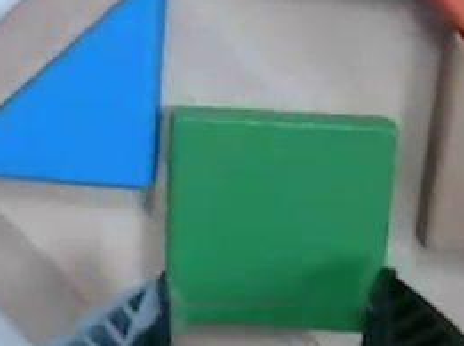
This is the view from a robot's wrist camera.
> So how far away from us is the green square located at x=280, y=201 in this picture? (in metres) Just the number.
0.126
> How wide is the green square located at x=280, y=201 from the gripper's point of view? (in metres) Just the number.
0.035
